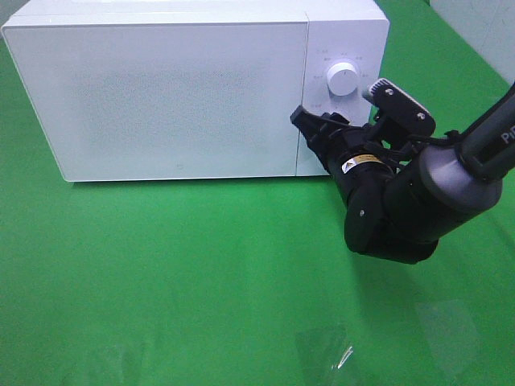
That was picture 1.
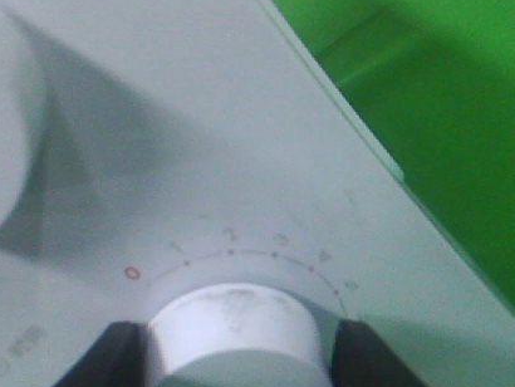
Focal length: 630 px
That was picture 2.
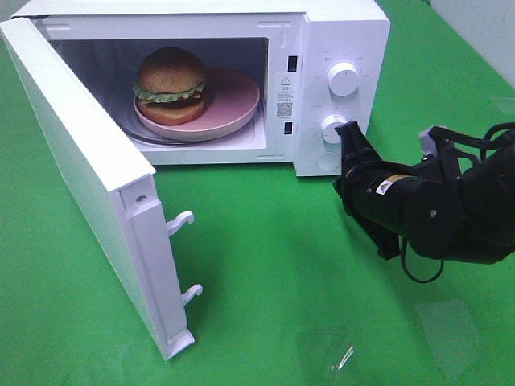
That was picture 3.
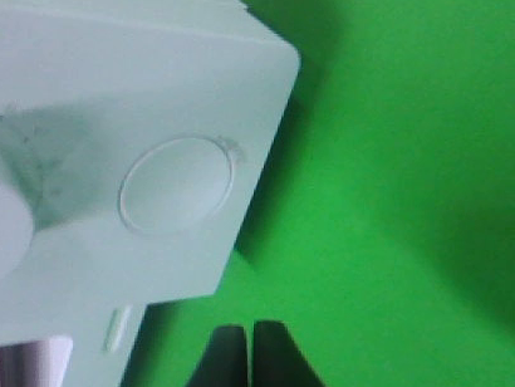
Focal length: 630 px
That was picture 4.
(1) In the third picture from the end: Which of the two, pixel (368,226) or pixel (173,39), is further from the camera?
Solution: Pixel (368,226).
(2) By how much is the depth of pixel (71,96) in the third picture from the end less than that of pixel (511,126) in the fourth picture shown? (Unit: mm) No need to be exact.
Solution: 43 millimetres.
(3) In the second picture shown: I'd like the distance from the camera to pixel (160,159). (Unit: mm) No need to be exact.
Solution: About 103 millimetres.
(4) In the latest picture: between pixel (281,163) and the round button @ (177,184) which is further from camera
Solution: Pixel (281,163).
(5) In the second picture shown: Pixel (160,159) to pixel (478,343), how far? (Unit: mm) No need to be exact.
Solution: About 80 millimetres.
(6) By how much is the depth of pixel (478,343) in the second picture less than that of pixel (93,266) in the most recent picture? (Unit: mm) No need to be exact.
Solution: 35 millimetres.
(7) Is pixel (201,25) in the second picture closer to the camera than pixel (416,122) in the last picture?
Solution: Yes.
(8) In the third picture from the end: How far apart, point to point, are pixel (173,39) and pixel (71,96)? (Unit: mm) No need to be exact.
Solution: About 18 millimetres.
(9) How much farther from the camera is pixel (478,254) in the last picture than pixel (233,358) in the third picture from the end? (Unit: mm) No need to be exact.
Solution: 46 millimetres.
